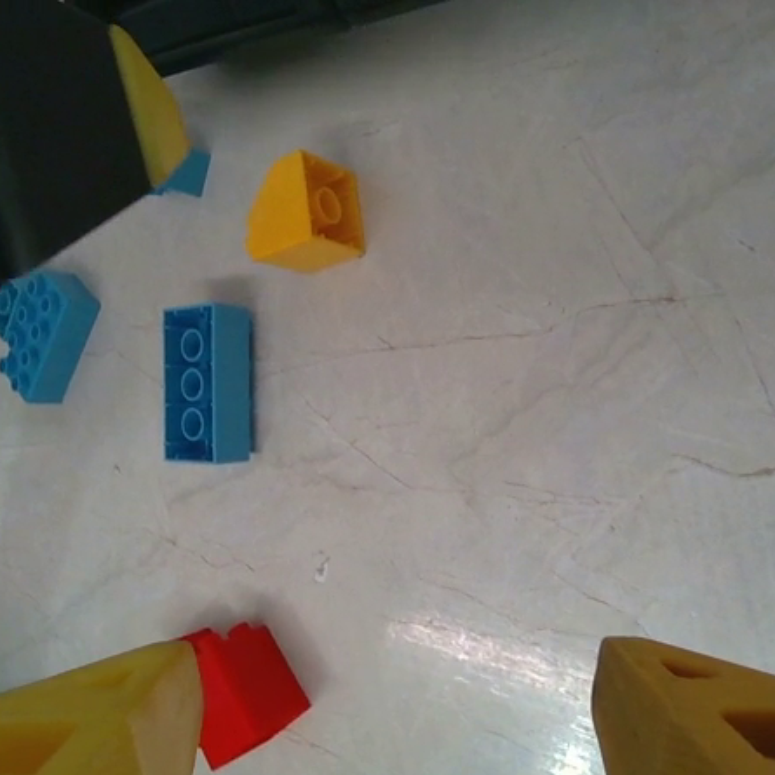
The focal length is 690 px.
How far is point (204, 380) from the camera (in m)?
0.273
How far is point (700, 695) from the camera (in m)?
0.072
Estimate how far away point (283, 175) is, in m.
0.236
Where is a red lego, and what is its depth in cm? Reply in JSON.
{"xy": [244, 695], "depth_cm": 25.8}
